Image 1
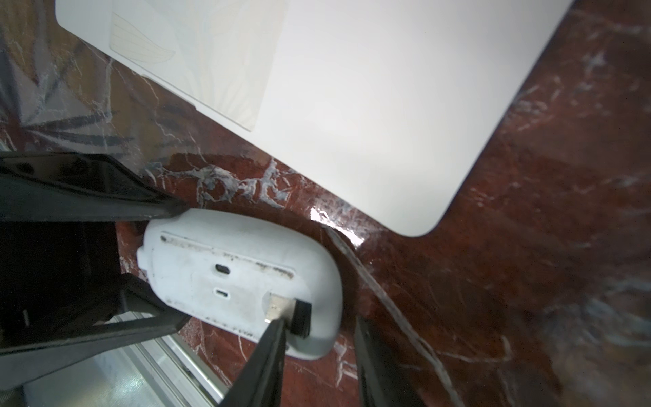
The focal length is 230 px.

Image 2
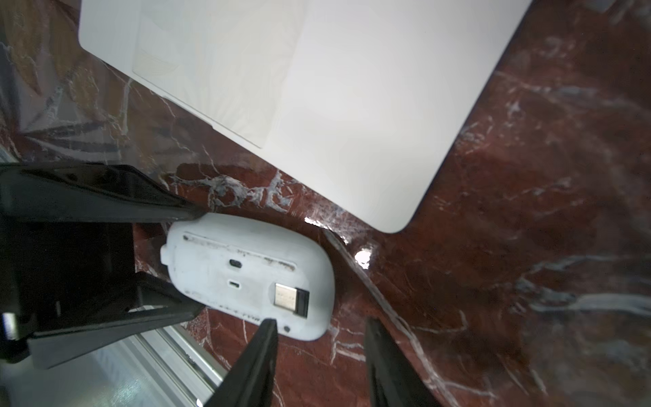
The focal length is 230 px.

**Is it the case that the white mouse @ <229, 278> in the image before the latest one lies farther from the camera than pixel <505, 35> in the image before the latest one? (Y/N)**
Y.

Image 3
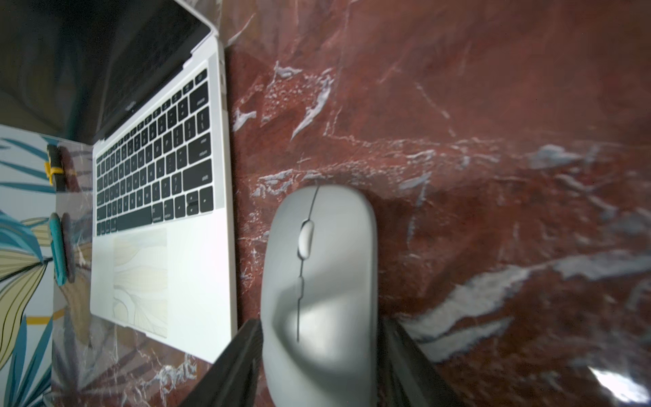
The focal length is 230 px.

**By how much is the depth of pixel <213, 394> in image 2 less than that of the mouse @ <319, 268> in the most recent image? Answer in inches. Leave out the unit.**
1.3

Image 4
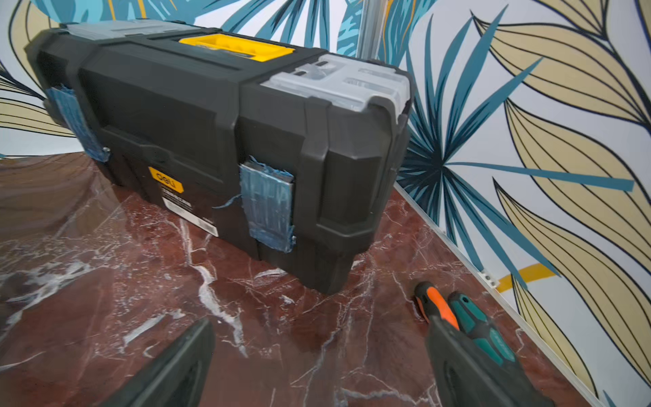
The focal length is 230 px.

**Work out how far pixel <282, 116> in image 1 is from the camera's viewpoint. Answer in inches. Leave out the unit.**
3.9

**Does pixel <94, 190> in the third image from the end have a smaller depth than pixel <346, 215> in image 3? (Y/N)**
N.

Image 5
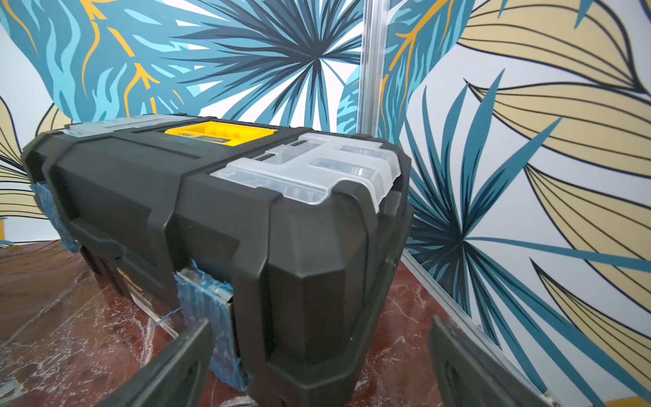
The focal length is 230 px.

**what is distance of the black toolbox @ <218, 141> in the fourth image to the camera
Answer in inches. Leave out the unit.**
6.7

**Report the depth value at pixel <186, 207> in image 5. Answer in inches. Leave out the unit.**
5.1

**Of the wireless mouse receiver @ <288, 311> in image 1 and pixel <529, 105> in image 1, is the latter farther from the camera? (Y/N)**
N.

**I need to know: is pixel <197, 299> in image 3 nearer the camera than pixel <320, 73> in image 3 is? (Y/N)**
N.

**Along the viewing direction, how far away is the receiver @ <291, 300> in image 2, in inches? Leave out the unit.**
4.5

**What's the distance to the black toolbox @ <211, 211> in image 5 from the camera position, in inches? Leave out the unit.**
4.8

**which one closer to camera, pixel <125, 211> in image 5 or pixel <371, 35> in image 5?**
pixel <125, 211> in image 5

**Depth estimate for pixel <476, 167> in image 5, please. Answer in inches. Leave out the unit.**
10.9

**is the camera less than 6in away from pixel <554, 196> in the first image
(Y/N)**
Y.

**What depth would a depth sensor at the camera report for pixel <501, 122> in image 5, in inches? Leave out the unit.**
9.5

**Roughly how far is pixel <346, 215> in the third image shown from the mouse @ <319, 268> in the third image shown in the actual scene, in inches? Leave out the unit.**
0.9

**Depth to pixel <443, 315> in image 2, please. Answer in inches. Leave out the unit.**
4.2

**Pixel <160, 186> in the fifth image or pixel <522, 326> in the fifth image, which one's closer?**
pixel <160, 186> in the fifth image

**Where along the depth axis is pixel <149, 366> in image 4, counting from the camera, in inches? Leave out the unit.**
2.7

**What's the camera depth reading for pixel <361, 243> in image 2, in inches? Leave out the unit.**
4.8

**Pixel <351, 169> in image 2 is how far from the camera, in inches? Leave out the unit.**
4.3

